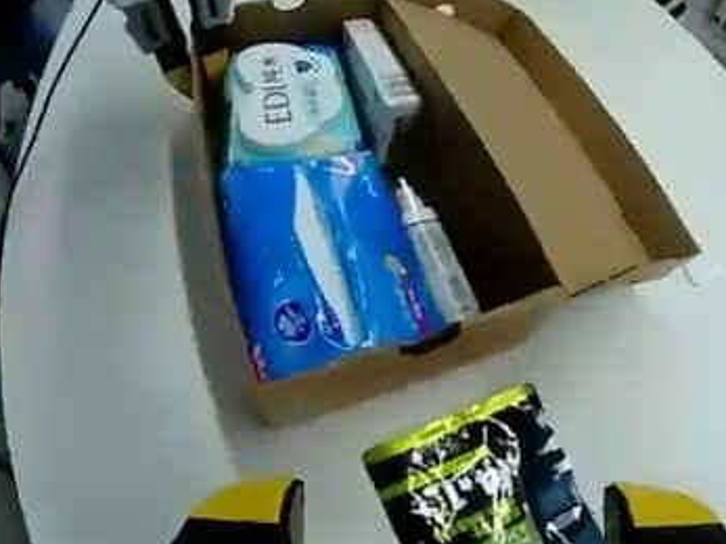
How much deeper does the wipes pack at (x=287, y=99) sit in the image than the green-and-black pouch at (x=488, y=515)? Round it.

Approx. 0.05 metres.

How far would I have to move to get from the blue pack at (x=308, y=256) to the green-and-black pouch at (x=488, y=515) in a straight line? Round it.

Approx. 0.18 metres.

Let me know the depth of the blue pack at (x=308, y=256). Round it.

Approx. 0.23 metres.

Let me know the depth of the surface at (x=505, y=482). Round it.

Approx. 0.23 metres.

